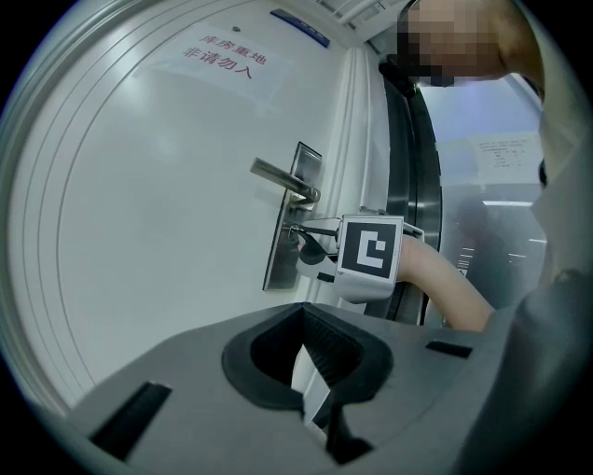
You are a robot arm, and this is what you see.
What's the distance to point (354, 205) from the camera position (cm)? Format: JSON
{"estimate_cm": 33.3}

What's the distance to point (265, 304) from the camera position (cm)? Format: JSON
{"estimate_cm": 27.1}

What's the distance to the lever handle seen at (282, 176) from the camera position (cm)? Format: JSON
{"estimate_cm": 21.2}

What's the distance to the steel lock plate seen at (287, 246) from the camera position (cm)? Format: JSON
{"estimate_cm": 28.6}

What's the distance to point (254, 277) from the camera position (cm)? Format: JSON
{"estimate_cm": 25.7}

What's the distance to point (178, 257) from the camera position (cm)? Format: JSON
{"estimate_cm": 18.8}

